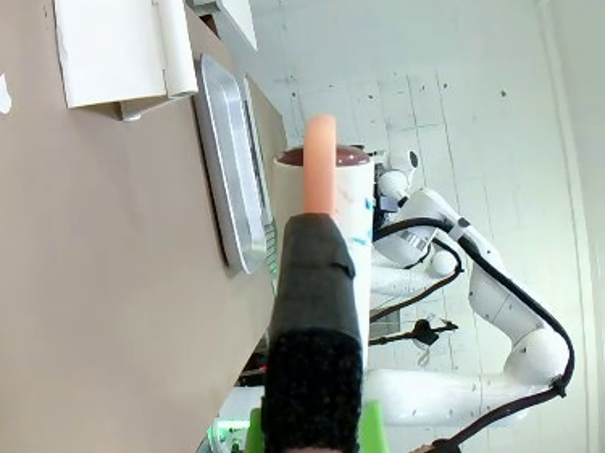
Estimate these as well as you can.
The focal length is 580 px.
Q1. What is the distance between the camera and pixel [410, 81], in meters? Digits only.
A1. 4.40

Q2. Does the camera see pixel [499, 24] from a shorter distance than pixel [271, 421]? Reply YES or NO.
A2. NO

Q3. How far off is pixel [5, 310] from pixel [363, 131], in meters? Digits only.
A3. 4.29

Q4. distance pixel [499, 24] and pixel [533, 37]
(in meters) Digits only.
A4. 0.28

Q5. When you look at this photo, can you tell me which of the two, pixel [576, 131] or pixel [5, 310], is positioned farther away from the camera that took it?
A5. pixel [576, 131]

